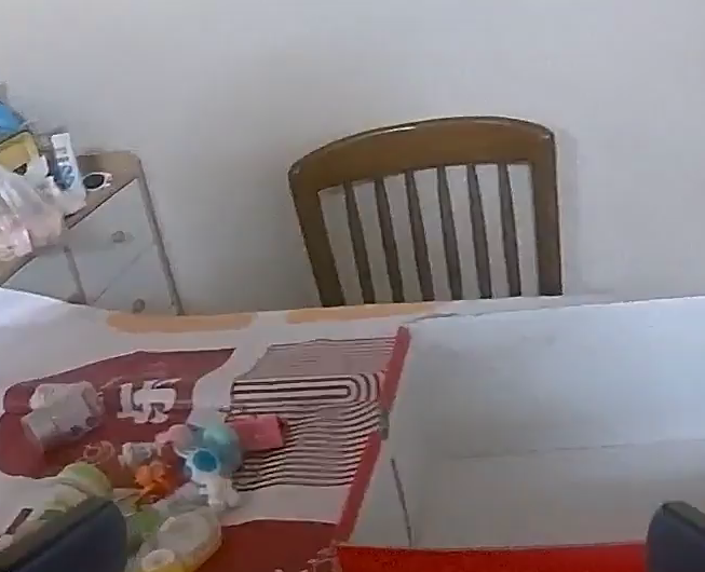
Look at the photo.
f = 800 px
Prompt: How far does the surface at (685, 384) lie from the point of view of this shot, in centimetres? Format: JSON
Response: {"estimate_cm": 49}

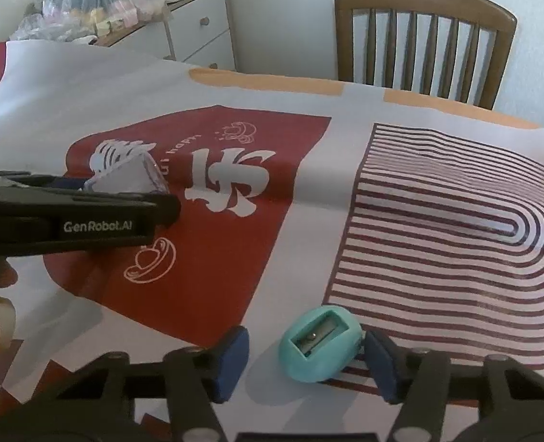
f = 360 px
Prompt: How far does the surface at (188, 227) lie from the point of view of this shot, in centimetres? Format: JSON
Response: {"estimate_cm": 22}

